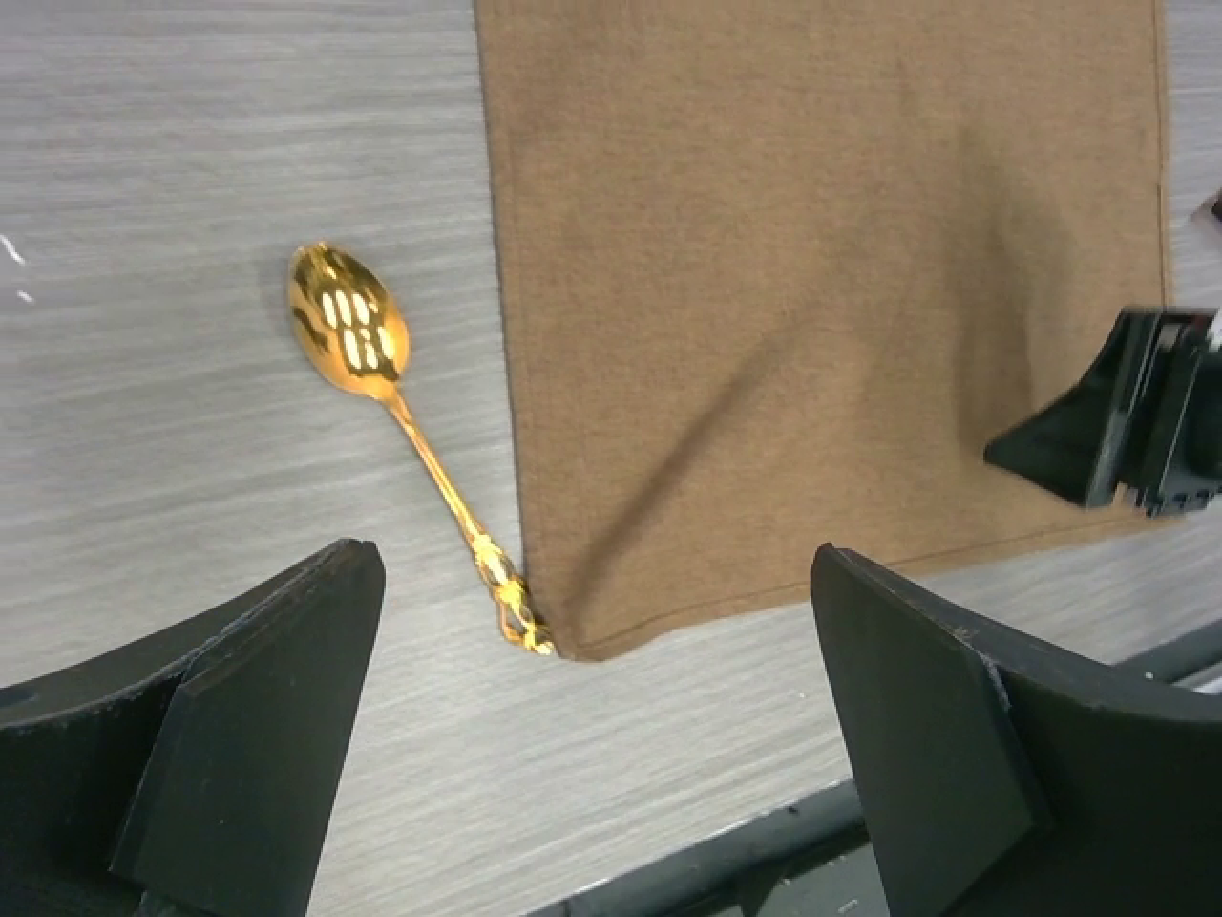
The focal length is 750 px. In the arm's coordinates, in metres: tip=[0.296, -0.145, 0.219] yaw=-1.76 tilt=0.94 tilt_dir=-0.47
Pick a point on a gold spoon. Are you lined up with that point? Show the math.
Gold spoon: at (350, 325)
Going straight down, the gripper lands at: (440, 510)
Error right in the picture ~ -0.040 m
Error up in the picture ~ 0.076 m
Picture right, in the arm's axes = (cos(yaw), sin(yaw)) = (cos(-1.76), sin(-1.76)) = (-0.188, -0.982)
Picture up, in the arm's axes = (-sin(yaw), cos(yaw)) = (0.982, -0.188)
Move = error right * picture right + error up * picture up = -0.040 * (-0.188, -0.982) + 0.076 * (0.982, -0.188) = (0.082, 0.025) m
Target = tip + move = (0.296, -0.145) + (0.082, 0.025) = (0.378, -0.120) m
Length of the move = sqrt(0.082**2 + 0.025**2) = 0.086 m
Lined up (within 0.02 m)? 0.086 >= 0.02, so no
